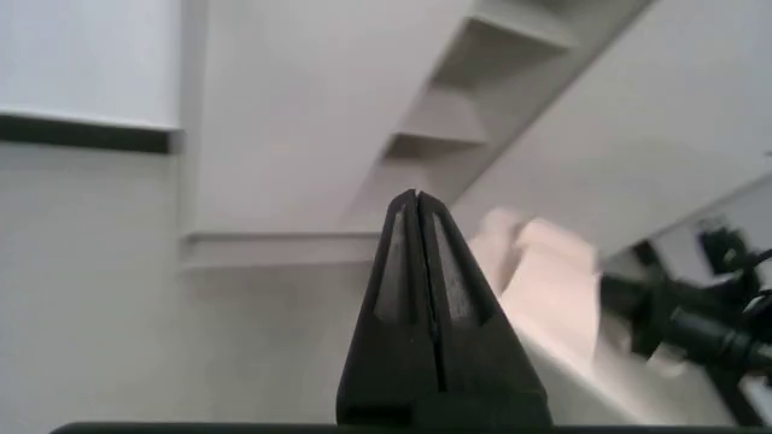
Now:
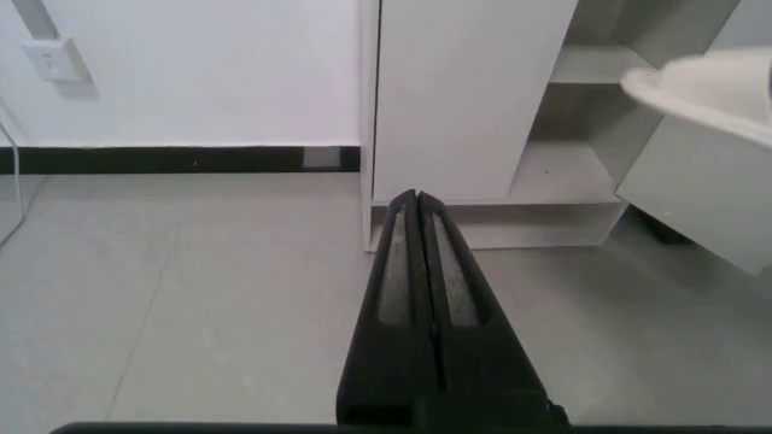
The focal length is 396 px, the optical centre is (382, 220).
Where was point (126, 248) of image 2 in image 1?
out of view
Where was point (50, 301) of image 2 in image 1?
out of view
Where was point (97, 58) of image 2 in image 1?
out of view
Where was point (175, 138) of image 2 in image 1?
out of view
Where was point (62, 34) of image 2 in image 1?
out of view
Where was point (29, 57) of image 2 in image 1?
out of view
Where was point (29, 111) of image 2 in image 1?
out of view
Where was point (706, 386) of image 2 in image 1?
out of view
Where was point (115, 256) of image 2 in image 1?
out of view
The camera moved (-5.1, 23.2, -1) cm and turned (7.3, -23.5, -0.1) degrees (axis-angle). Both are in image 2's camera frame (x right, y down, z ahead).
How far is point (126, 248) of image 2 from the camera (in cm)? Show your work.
In image 1: out of view, so can't triangulate
Depth by eye: about 63.8 cm
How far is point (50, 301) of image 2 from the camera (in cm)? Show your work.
In image 1: out of view, so can't triangulate
Depth by eye: about 56.9 cm
